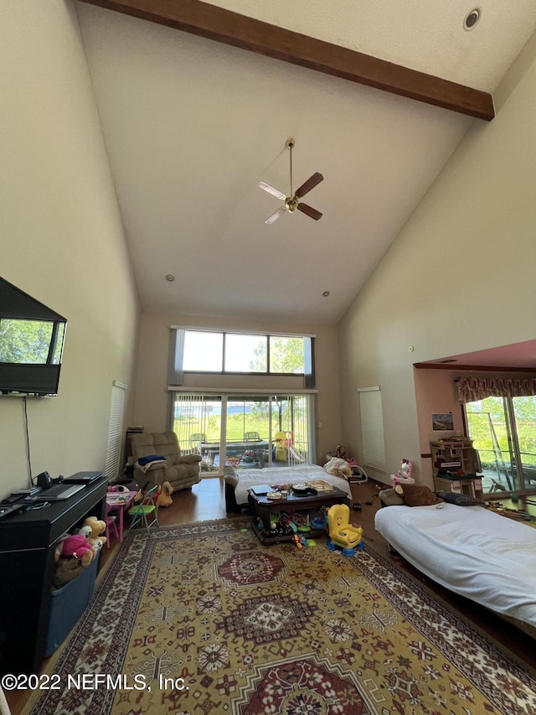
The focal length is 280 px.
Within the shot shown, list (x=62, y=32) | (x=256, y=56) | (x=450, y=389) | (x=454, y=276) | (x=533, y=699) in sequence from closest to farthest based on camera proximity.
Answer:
1. (x=533, y=699)
2. (x=62, y=32)
3. (x=256, y=56)
4. (x=454, y=276)
5. (x=450, y=389)

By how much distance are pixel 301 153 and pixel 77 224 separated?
2953 mm

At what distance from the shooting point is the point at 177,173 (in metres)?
3.91

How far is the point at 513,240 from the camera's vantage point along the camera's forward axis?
10.9ft

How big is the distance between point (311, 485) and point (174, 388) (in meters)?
3.71

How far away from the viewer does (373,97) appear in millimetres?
3486

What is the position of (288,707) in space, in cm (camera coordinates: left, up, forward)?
(-11, -185, 150)

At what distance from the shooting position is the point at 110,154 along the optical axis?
362 cm

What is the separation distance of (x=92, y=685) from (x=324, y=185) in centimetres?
550

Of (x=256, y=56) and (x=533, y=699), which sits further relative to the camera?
(x=256, y=56)

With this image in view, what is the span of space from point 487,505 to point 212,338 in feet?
19.6

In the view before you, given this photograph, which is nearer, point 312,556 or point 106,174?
point 312,556

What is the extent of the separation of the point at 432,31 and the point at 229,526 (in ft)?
20.1

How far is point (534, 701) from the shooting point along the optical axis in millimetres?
1514

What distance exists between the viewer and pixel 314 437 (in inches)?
272

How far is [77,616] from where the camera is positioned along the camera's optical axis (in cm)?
202

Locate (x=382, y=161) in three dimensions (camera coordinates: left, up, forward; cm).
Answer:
(-167, 286, 412)

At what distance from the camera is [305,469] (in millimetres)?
4938

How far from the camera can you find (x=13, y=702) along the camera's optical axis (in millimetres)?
1488

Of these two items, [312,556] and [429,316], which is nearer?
[312,556]

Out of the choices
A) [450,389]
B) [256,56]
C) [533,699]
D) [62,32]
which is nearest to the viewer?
[533,699]

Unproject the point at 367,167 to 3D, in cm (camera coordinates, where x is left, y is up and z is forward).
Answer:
(-146, 280, 415)

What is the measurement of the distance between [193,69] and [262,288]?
11.3ft
